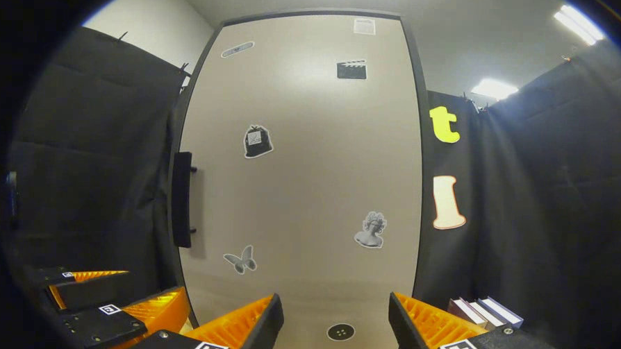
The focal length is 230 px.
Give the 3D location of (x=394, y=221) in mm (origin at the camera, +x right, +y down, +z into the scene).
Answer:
(110, 70, 272)

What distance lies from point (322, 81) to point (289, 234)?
0.831ft

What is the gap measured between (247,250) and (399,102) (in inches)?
12.76

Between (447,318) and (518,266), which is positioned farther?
(518,266)

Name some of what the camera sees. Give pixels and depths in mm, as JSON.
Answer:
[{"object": "tall pale cabinet", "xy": [306, 185], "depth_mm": 291}]

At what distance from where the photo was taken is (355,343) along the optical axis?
25.5 cm

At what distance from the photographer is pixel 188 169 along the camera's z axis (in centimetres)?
27.9

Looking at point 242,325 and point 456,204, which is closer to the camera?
point 242,325

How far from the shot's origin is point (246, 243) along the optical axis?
292 mm

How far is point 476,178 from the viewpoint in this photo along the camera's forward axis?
81.2 cm

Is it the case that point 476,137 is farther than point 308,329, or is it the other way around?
point 476,137

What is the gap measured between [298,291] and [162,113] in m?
1.29

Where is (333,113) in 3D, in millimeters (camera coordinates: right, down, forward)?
(30, -97, 298)

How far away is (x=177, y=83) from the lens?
1.22m

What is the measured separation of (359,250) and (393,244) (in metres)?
0.05

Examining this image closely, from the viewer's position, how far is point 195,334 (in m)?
0.07

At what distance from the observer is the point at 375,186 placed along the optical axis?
28.0 cm

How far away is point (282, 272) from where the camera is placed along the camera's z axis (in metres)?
0.28
